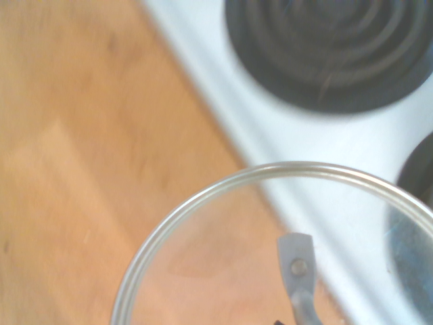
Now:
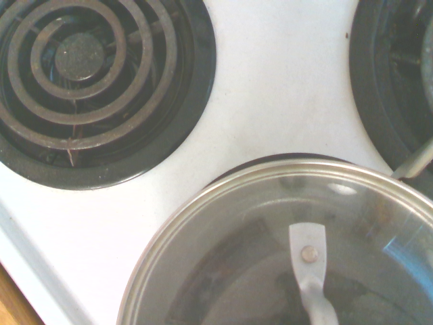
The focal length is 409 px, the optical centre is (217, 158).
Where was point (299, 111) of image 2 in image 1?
out of view
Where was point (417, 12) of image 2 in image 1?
out of view
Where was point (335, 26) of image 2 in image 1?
out of view
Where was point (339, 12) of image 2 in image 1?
out of view
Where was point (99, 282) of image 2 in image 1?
[333, 213]
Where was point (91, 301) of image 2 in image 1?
[327, 229]
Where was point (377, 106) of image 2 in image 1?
out of view
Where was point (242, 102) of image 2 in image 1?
out of view
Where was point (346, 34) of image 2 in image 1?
out of view
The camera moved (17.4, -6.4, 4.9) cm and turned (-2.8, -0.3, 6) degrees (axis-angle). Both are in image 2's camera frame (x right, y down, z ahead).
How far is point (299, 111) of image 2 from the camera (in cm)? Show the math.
In image 1: out of view, so can't triangulate
Depth by eye ≈ 28.1 cm
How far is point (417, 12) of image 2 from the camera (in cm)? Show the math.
In image 1: out of view, so can't triangulate
Depth by eye ≈ 27.9 cm
